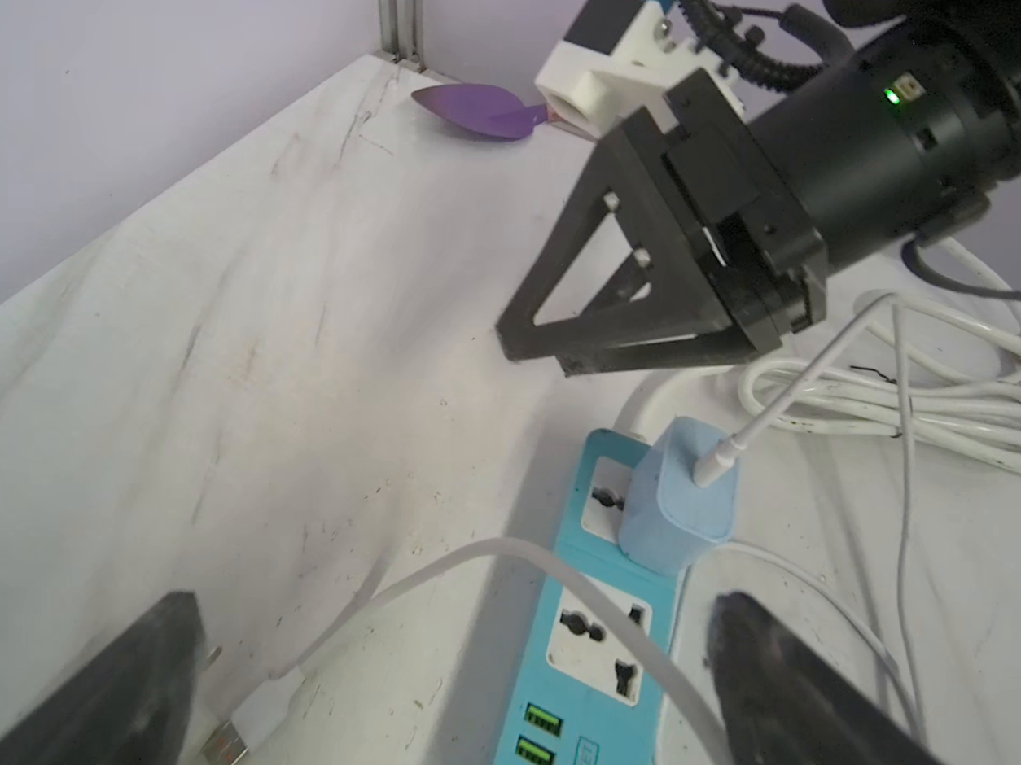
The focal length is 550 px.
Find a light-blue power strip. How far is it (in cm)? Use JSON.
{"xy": [577, 739], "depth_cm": 19.9}
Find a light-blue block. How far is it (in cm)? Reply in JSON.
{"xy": [681, 518], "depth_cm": 19.7}
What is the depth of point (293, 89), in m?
0.483
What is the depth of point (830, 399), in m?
0.302
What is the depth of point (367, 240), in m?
0.383
